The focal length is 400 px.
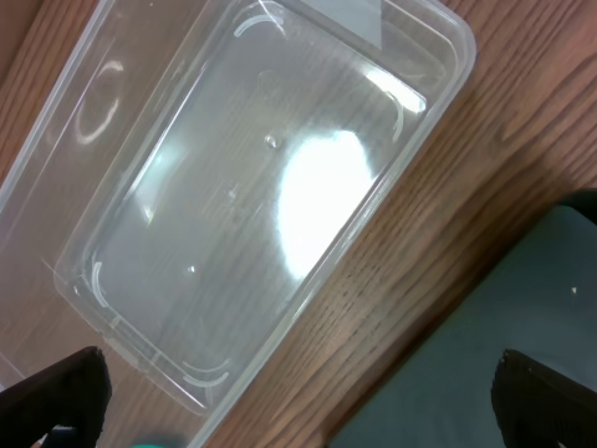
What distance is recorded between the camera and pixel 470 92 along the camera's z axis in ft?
0.891

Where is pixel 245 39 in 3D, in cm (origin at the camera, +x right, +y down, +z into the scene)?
(-4.0, -13.9, 30.2)

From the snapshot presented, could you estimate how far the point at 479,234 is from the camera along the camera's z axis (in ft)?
0.911

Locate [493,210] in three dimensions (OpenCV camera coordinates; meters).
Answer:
(0.133, -0.009, 0.274)

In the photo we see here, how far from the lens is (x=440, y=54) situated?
0.272 m

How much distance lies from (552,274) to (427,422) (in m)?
0.136

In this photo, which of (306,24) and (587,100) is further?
(306,24)

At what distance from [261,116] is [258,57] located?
0.143 ft

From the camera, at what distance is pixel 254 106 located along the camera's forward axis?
0.996 feet

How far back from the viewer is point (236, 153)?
309 millimetres

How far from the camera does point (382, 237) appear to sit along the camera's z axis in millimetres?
292

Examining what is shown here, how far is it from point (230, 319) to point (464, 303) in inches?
6.88

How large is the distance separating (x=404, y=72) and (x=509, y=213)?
0.393 feet

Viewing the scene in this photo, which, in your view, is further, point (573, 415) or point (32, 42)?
point (32, 42)

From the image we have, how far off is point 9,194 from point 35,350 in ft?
0.657

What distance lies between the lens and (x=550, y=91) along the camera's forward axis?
0.260 meters

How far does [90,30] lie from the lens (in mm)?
331

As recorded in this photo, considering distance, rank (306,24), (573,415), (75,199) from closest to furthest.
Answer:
(573,415) → (306,24) → (75,199)

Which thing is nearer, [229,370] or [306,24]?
[306,24]

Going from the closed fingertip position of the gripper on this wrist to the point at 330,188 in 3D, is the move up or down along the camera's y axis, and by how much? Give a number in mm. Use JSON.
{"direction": "up", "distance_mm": 60}

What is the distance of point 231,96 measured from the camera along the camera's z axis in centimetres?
30.7

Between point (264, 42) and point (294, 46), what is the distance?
2.3cm

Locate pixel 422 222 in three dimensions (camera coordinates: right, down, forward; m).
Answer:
(0.087, -0.001, 0.285)

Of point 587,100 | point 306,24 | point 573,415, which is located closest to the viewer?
point 573,415

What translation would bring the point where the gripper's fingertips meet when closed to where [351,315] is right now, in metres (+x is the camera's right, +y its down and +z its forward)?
(0.040, 0.034, 0.206)

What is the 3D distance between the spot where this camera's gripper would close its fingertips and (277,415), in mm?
253

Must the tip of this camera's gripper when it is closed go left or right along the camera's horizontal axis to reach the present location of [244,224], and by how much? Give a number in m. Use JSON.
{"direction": "left", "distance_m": 0.041}
